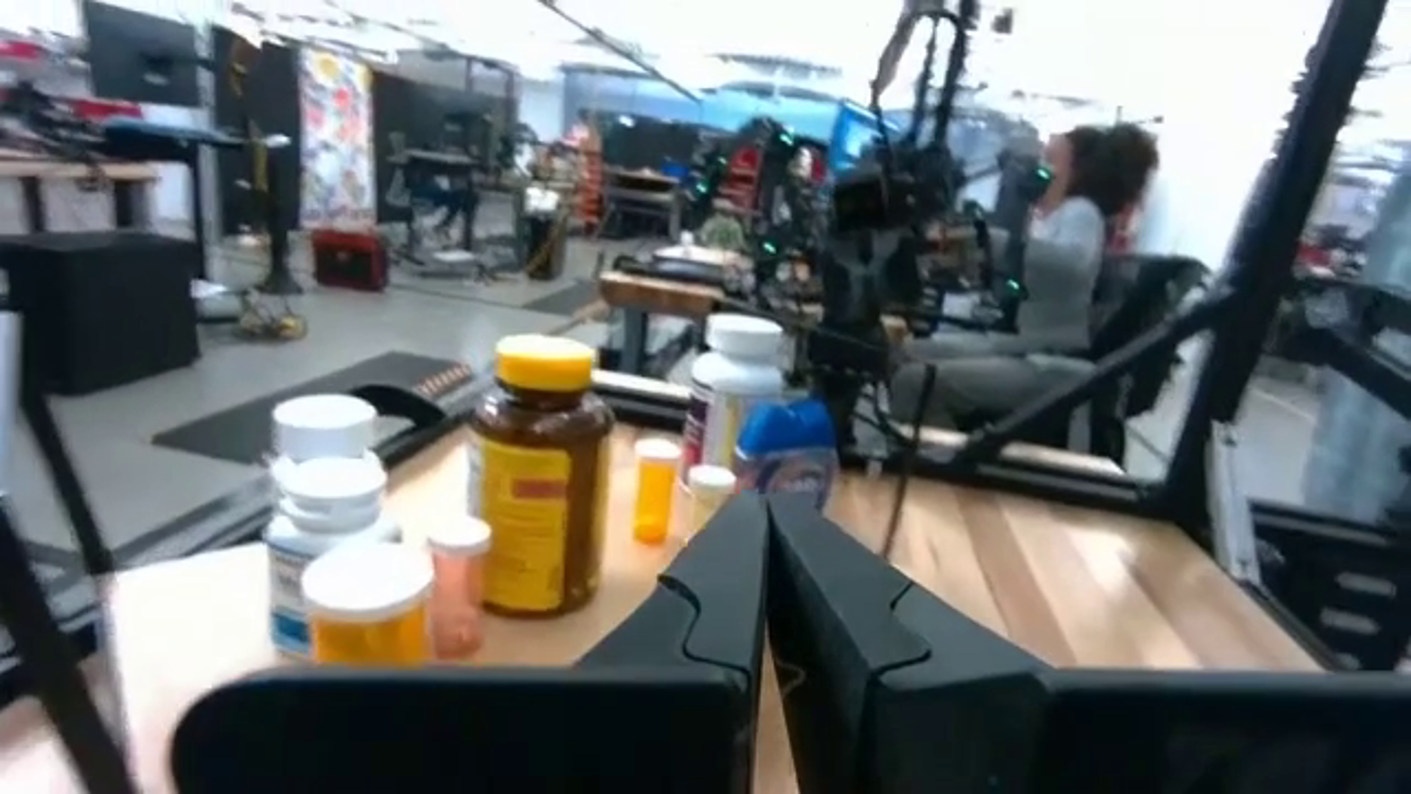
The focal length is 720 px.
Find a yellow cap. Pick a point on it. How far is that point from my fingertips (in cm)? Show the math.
Where the fingertips would meet: pixel (776, 528), depth ~ 11.0 cm
Yellow cap: pixel (541, 362), depth ~ 34.8 cm
Ahead = object depth - fingertip depth = 34.8 - 11.0 = 23.8 cm
Right of the fingertips ~ -9.2 cm
Down from the fingertips ~ -3.9 cm
Distance = sqrt(ahead**2 + right**2 + down**2) = sqrt(23.8**2 + (-9.2)**2 + (-3.9)**2) = 25.8 cm
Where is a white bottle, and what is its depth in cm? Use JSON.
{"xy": [737, 373], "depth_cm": 48.0}
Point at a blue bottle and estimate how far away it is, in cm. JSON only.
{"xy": [785, 448], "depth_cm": 45.7}
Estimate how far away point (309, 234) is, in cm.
477.8
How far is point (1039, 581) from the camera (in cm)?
57.6
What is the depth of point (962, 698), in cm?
4.4
